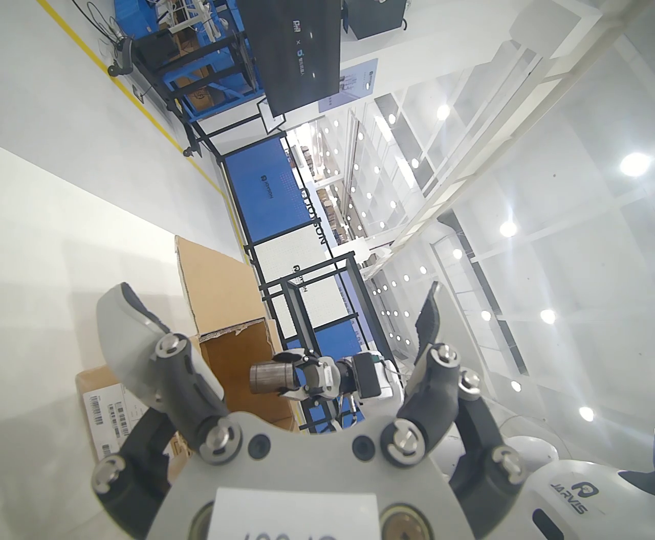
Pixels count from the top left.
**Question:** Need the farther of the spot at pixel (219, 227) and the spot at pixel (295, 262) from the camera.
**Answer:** spot at pixel (295, 262)

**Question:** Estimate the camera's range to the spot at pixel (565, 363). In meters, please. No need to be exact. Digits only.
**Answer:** 4.1

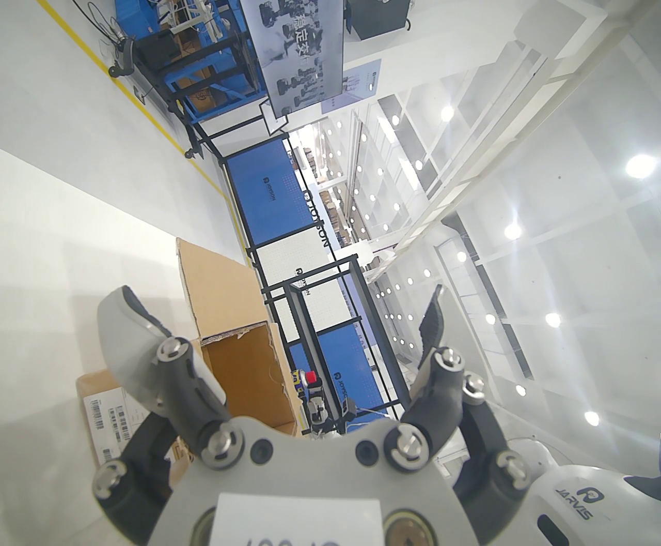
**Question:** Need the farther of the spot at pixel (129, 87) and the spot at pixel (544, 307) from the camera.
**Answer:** spot at pixel (544, 307)

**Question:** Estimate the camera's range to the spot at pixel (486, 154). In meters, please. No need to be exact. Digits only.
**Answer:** 4.2

